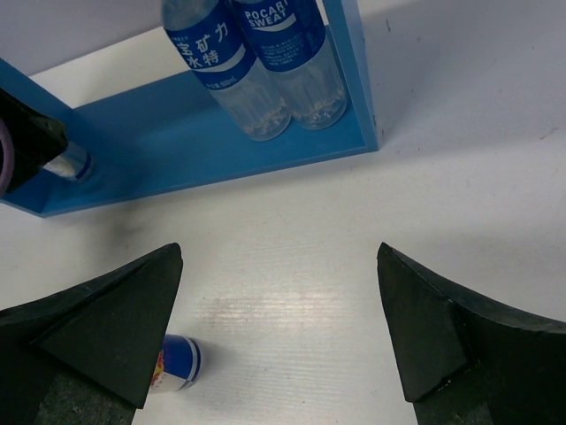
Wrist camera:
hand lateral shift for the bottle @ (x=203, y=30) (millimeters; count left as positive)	66
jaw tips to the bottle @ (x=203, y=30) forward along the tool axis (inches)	8.2
